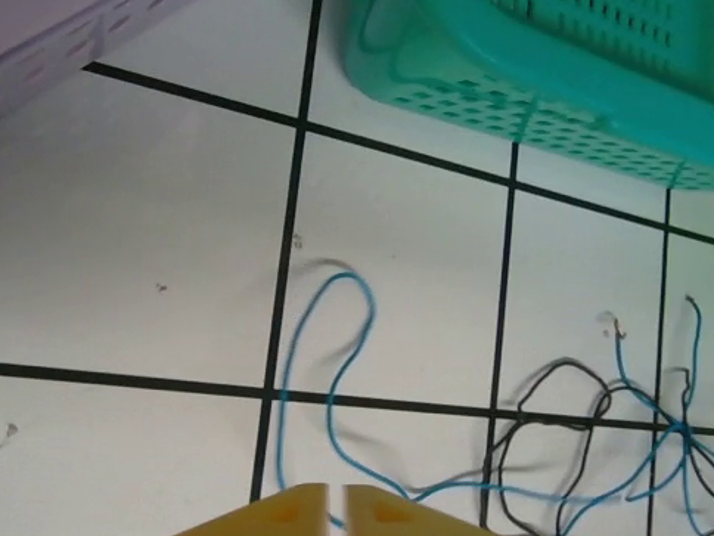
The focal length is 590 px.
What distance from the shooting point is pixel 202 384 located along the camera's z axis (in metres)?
0.195

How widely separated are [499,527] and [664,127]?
17.2cm

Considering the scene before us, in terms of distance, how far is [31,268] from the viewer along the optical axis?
17.5 centimetres

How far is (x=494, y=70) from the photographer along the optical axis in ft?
0.421

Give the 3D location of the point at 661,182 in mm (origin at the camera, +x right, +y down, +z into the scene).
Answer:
(148, -41, 292)

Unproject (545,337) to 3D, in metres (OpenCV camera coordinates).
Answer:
(0.083, 0.031, 0.262)

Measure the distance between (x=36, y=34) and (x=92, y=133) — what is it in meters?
0.079

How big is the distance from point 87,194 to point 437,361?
0.472 ft

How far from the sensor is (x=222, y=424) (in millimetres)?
196

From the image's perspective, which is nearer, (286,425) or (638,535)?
(286,425)

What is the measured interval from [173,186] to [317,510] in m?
0.145

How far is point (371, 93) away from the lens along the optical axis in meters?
0.226

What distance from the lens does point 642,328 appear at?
0.952ft

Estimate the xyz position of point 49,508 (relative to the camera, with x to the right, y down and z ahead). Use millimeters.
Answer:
(-95, 74, 170)

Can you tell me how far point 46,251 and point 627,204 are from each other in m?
0.258

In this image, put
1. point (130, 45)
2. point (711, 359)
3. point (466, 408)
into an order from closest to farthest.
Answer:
point (130, 45) < point (466, 408) < point (711, 359)

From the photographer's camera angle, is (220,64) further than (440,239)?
No

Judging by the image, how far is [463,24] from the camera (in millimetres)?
123

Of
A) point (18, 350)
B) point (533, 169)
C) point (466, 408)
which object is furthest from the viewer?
point (533, 169)

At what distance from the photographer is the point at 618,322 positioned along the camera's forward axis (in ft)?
0.930

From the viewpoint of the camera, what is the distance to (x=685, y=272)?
30.7cm

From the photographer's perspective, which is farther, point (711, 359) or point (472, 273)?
point (711, 359)

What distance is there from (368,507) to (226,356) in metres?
0.128
